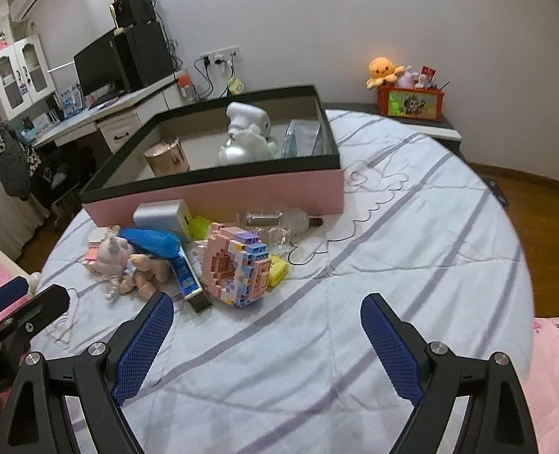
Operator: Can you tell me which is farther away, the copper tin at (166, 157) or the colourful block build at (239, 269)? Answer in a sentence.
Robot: Between the copper tin at (166, 157) and the colourful block build at (239, 269), the object deeper in the scene is the copper tin.
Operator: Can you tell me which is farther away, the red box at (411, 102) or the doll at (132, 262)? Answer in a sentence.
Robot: Between the red box at (411, 102) and the doll at (132, 262), the object deeper in the scene is the red box.
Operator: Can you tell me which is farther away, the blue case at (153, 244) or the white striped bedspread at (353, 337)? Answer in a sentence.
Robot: Between the blue case at (153, 244) and the white striped bedspread at (353, 337), the object deeper in the scene is the blue case.
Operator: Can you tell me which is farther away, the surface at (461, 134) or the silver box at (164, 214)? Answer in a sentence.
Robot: Between the surface at (461, 134) and the silver box at (164, 214), the object deeper in the scene is the surface at (461, 134).
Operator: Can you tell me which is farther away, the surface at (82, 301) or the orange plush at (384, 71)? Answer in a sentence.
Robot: Between the surface at (82, 301) and the orange plush at (384, 71), the object deeper in the scene is the orange plush at (384, 71).
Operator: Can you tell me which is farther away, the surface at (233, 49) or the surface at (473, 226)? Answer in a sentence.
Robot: Between the surface at (233, 49) and the surface at (473, 226), the object deeper in the scene is the surface at (233, 49).
